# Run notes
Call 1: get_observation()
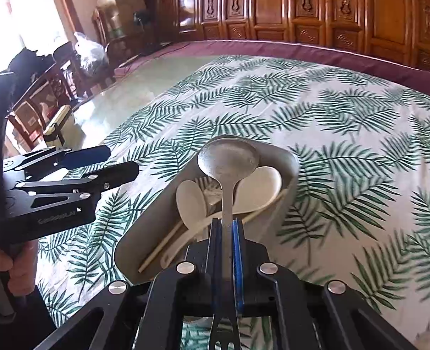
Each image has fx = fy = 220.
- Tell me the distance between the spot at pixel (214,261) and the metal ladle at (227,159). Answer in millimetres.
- 72 millimetres
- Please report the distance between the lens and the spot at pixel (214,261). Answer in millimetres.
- 90 millimetres
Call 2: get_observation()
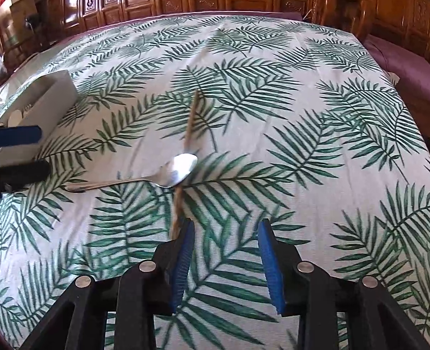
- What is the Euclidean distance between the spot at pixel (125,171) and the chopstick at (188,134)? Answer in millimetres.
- 73 millimetres
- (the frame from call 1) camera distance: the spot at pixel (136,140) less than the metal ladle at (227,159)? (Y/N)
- N
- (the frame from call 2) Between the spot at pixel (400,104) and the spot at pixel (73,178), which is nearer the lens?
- the spot at pixel (73,178)
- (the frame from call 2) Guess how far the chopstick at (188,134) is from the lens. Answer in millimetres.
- 218 millimetres
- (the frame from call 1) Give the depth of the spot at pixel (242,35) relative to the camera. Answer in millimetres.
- 1211 millimetres
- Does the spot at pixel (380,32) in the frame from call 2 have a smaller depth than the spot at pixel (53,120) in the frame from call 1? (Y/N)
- N
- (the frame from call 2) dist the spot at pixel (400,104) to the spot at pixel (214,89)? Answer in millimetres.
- 291 millimetres
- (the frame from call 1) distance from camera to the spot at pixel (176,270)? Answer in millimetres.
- 79 millimetres
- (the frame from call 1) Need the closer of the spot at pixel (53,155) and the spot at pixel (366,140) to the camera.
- the spot at pixel (53,155)
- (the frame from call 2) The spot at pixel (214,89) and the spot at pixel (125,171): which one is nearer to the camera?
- the spot at pixel (125,171)
